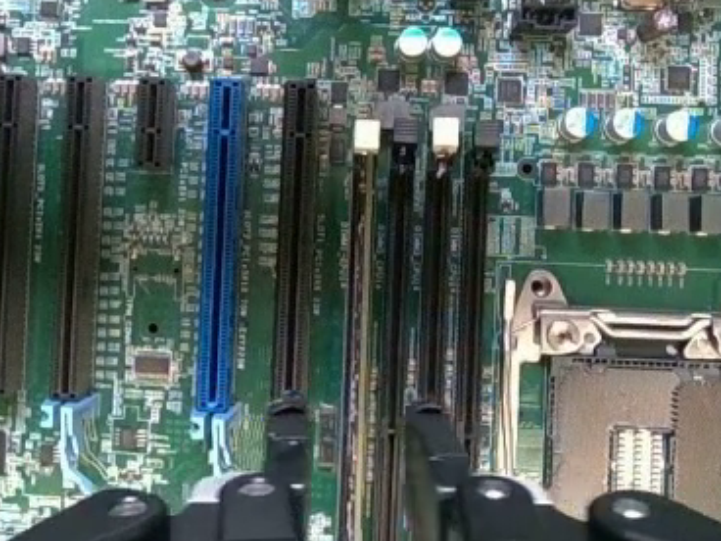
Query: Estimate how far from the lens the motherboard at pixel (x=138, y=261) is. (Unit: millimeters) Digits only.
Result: 215
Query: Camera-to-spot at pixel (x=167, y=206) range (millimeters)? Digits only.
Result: 215
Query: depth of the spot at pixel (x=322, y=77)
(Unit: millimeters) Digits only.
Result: 214
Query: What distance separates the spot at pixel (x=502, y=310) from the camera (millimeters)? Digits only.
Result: 216
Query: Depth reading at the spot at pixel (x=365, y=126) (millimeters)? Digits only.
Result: 196
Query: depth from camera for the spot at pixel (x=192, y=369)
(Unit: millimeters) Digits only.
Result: 217
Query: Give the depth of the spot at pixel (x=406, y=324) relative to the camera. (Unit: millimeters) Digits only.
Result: 215
